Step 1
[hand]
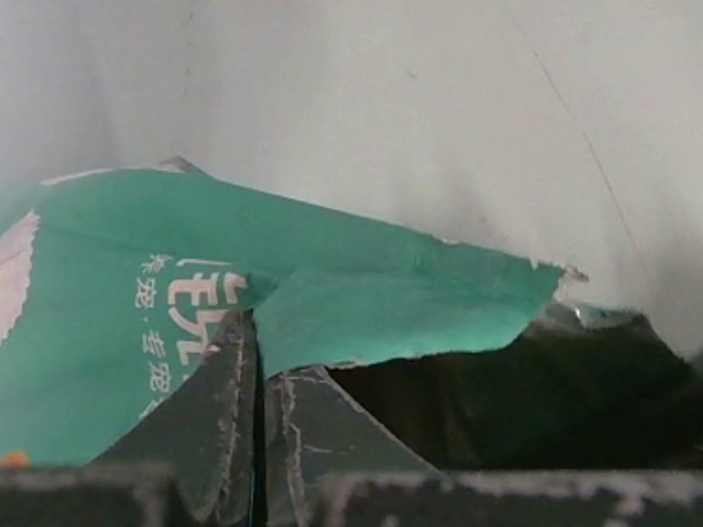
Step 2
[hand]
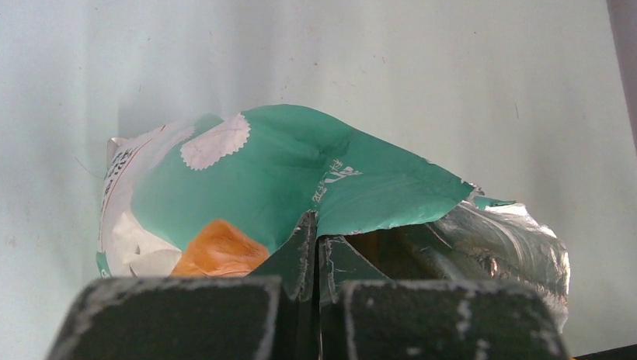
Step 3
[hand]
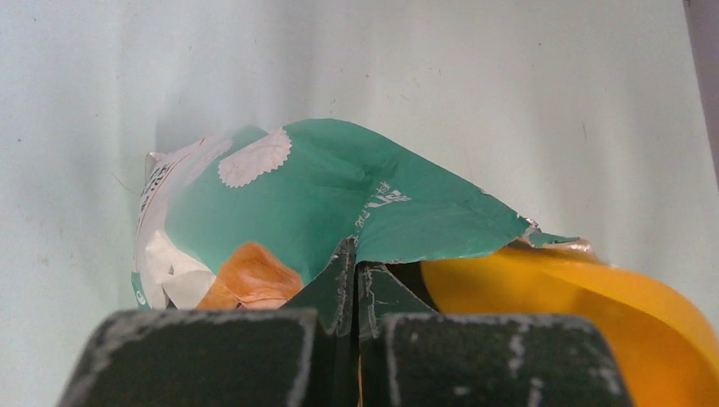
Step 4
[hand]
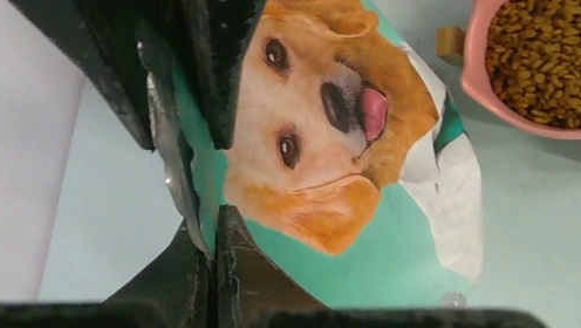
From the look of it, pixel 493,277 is 0.408 m from the camera.
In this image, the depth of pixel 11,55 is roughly 0.604 m.
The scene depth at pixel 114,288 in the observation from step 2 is 0.035 m.
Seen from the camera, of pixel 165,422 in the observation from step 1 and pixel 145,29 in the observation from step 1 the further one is pixel 145,29 in the observation from step 1.
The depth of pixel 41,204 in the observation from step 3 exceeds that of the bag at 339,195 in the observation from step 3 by 0.197 m.
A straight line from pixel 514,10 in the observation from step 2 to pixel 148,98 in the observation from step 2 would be 0.600 m long.
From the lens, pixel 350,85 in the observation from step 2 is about 0.477 m away.
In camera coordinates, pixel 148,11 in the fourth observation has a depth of 0.102 m.
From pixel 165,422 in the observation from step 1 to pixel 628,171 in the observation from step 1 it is 0.412 m.
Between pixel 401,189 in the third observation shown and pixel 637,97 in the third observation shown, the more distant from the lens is pixel 637,97 in the third observation shown.
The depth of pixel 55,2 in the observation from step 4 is 0.078 m.
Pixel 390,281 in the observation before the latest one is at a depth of 0.099 m.
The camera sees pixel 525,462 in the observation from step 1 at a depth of 0.201 m.
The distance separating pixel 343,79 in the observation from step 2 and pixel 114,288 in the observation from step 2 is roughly 0.471 m.
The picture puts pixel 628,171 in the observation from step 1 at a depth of 0.460 m.
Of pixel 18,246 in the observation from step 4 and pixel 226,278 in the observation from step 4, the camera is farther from pixel 18,246 in the observation from step 4.
